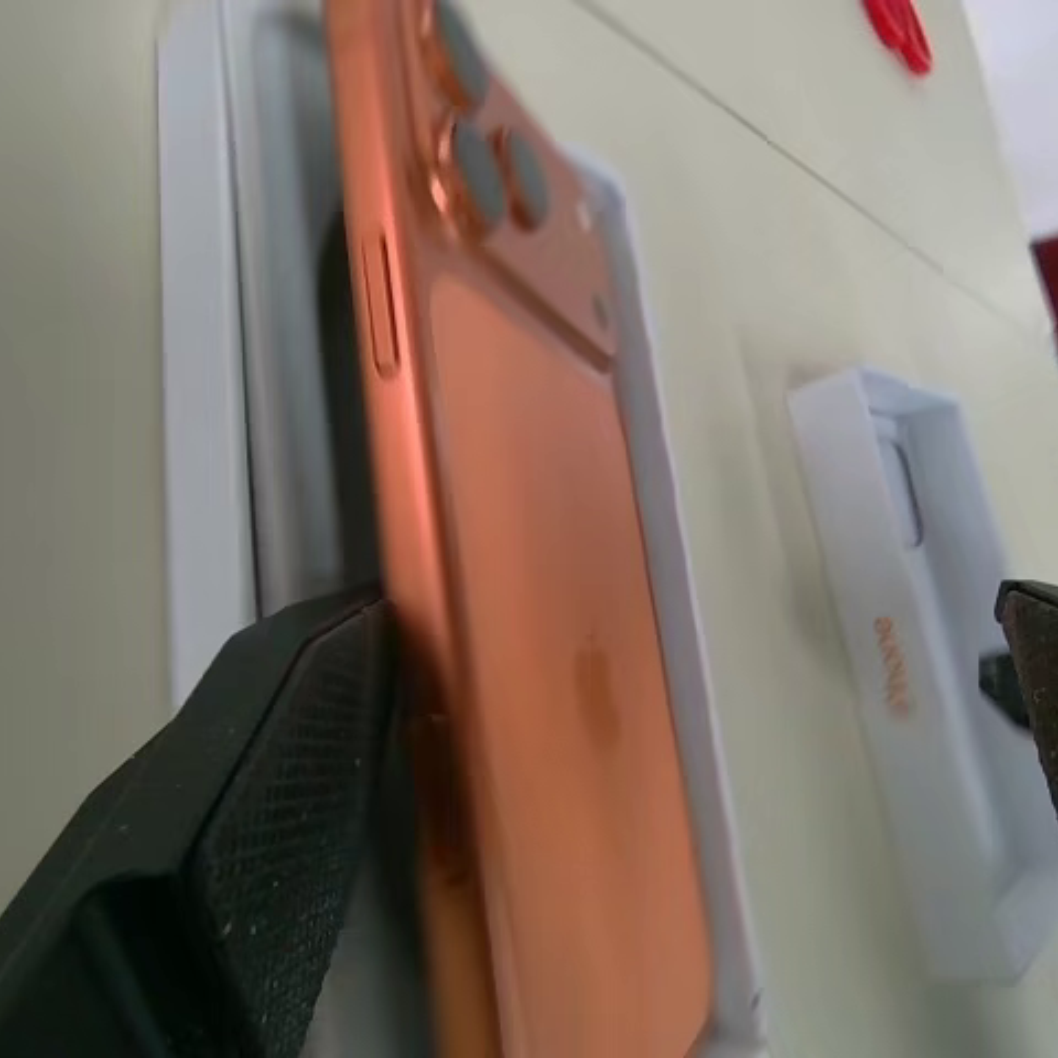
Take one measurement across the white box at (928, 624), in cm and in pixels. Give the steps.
Physical size ≈ 18.7 cm
Endpoints: (871, 371), (1008, 979)
Size in pixels = √((1008 − 871)² + (979 − 371)²) = 623 px
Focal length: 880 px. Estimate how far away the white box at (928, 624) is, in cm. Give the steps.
Depth = focal length × physical size ÷ size in pixels = 880 × 18.7 ÷ 623 = 26.4 cm
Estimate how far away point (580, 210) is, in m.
0.157
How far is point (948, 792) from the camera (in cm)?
25.8
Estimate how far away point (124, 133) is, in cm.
11.9
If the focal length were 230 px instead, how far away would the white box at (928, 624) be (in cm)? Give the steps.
Depth = focal length × physical size ÷ size in pixels = 230 × 18.7 ÷ 623 = 6.9 cm
